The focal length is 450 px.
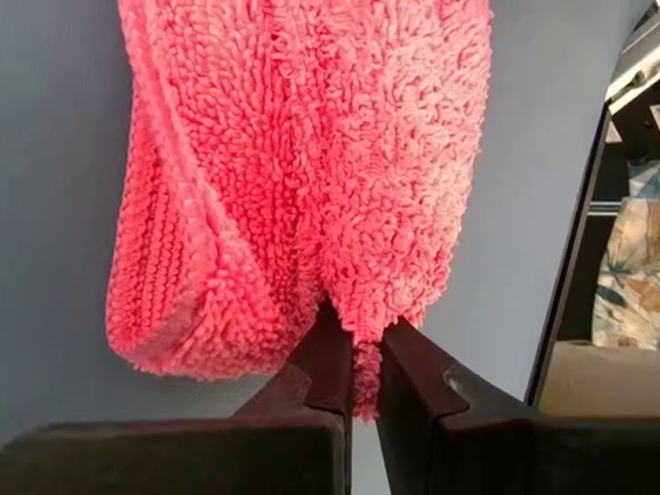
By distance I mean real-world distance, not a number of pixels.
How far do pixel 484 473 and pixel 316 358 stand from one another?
0.122ft

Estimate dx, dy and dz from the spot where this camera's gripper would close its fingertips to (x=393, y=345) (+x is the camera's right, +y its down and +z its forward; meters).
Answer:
(0.005, -0.002, -0.026)

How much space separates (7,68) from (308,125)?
55mm

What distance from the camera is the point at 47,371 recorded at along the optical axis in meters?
0.08

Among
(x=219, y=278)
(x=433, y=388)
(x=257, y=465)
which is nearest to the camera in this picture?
(x=257, y=465)

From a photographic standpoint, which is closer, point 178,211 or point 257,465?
point 257,465

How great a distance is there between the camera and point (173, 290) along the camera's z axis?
0.09 m

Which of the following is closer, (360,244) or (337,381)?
(337,381)

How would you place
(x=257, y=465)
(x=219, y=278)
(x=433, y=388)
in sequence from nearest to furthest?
(x=257, y=465), (x=433, y=388), (x=219, y=278)

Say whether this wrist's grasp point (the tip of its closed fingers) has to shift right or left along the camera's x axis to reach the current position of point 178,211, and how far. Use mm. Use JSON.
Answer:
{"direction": "left", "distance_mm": 38}

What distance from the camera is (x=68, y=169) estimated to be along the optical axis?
3.22 inches

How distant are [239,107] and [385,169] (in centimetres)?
3.3

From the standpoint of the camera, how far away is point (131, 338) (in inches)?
3.51

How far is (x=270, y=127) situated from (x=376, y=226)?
3.2cm

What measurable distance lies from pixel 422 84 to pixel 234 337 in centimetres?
6.6

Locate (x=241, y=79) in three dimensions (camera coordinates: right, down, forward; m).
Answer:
(-0.019, -0.035, 0.093)

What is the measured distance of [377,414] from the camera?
91 millimetres

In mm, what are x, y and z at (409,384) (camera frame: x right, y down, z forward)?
(12, 21, 69)

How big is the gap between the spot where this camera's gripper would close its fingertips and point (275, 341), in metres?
0.02

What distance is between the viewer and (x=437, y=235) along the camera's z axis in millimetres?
95

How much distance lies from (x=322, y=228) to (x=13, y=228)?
0.192ft

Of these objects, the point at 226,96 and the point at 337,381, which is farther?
the point at 226,96

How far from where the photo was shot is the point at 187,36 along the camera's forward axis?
88mm

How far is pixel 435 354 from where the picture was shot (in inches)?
3.12

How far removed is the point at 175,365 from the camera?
91 millimetres

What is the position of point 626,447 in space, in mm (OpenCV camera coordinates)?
(24, 16, 36)
